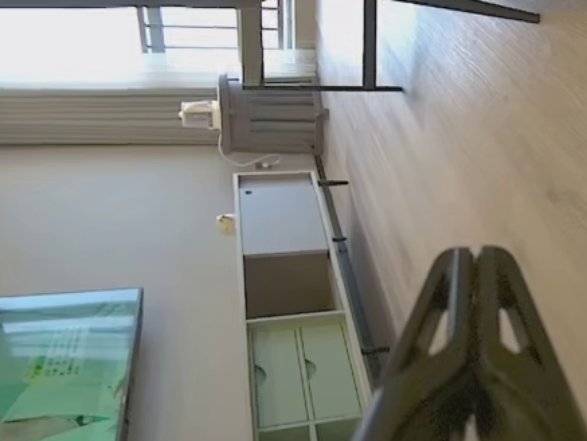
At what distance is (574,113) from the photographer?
3.011ft

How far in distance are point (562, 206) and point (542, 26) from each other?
301 millimetres

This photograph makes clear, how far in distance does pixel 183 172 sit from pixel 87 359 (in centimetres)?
145.7

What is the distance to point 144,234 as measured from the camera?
3.617m

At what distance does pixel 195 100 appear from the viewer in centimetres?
416.3

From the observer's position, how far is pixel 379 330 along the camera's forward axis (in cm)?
258.3

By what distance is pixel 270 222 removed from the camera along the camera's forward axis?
281.5cm

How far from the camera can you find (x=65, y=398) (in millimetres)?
2744

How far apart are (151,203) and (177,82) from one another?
76.9cm

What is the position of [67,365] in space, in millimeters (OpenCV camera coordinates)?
(-822, 539, 2878)

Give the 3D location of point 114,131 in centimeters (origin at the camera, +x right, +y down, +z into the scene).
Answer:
(-101.9, -54.1, 428.5)

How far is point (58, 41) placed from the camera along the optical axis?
4.144m

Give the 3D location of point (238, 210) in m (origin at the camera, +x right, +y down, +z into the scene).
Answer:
(-0.210, -0.045, 2.878)

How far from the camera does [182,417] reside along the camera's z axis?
2.672 metres

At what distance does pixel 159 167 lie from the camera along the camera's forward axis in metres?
4.156

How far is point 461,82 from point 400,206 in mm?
755
